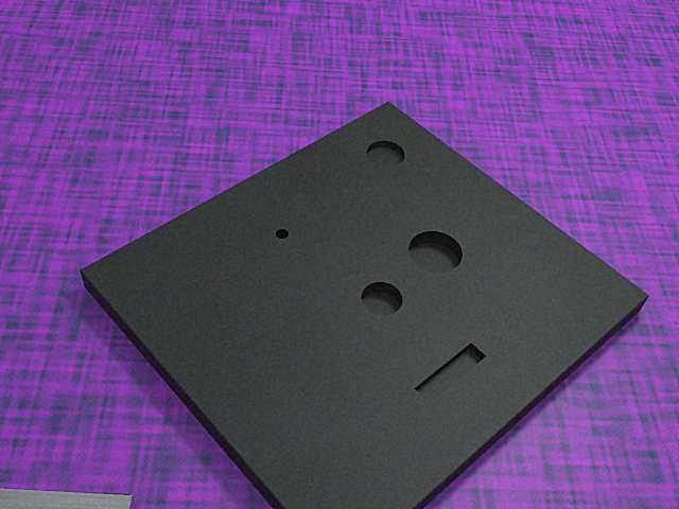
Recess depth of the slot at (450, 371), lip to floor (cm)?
approximately 0.5 centimeters

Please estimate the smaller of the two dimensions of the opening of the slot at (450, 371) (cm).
approximately 0.9 centimeters

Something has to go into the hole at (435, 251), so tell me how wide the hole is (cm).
approximately 2.7 centimeters

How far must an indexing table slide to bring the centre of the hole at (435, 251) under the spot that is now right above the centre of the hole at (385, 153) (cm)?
approximately 7.4 centimeters

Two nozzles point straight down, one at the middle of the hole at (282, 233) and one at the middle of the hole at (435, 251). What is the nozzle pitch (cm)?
approximately 7.8 centimeters

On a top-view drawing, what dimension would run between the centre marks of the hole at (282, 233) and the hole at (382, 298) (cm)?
approximately 6.2 centimeters

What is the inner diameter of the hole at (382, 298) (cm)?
approximately 2.0 centimeters

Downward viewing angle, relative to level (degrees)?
approximately 50°

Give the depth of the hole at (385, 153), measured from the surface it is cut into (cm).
approximately 0.5 centimeters

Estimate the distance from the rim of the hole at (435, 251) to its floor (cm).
approximately 0.9 centimeters

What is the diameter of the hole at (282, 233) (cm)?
approximately 0.7 centimeters

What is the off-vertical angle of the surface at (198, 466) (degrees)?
approximately 90°

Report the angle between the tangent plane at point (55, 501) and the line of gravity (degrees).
approximately 90°

